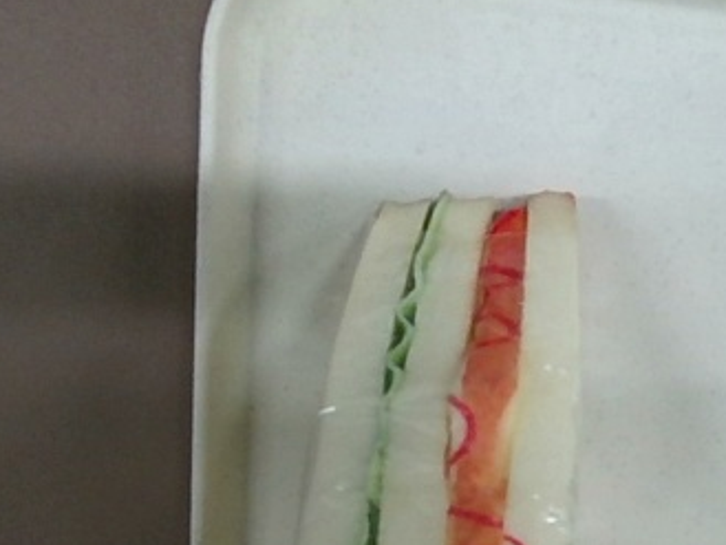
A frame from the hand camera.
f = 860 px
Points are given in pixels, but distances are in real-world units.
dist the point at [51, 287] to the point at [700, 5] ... 6.6 inches
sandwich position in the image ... [440, 539]
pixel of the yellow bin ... not in this picture
